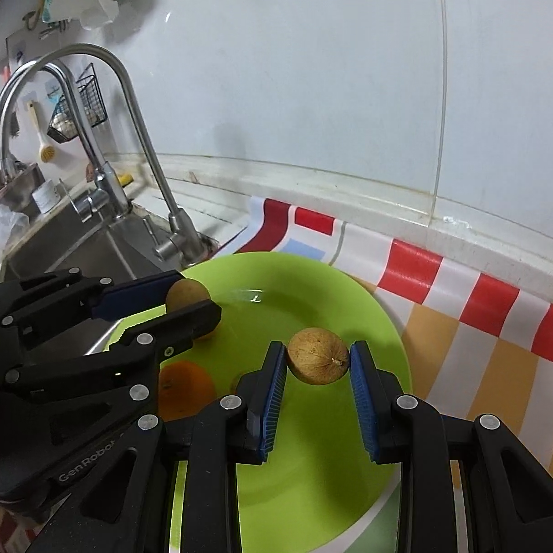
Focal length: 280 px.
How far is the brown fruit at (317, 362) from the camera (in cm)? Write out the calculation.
Real size ≈ 2.5 cm
Endpoints: (317, 327), (317, 385)
Apparent size = 385 - 327 = 58 px
Distance from the camera = focal length × real size / apparent size = 280 × 2.5 / 58 = 12.1 cm
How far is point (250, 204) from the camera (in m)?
0.286
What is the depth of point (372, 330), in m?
0.167
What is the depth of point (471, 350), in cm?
16.6
